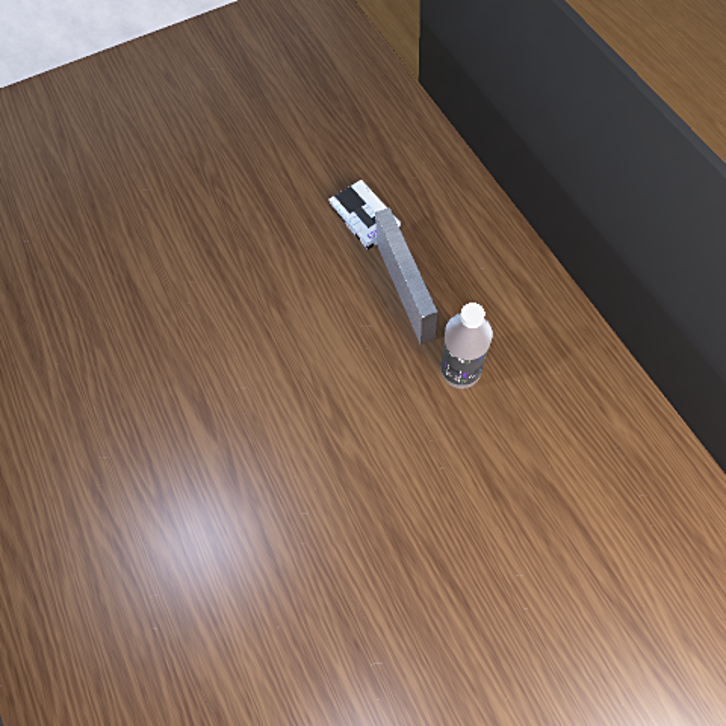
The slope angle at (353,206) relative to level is 0 deg.
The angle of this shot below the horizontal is 67 deg.
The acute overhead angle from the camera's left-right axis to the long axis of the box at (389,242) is 70 deg.
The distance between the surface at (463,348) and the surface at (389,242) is 0.23 m.
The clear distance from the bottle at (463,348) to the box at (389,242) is 0.03 m.
